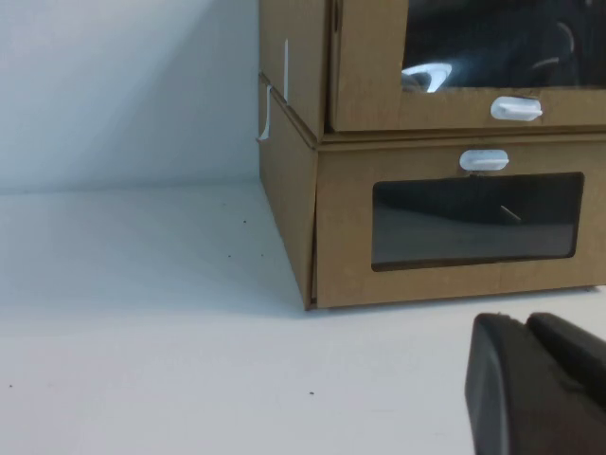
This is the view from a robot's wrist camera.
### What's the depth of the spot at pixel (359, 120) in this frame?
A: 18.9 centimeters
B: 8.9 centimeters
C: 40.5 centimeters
C

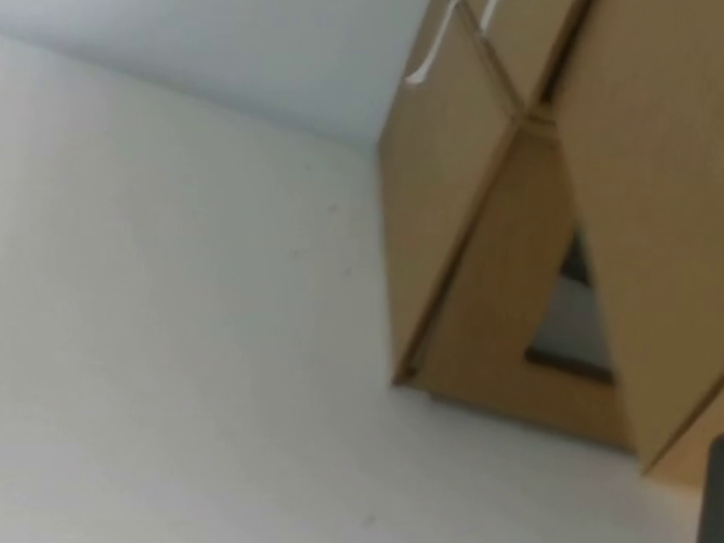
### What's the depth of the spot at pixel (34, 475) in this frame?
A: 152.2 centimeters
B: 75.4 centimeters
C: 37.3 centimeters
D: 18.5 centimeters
C

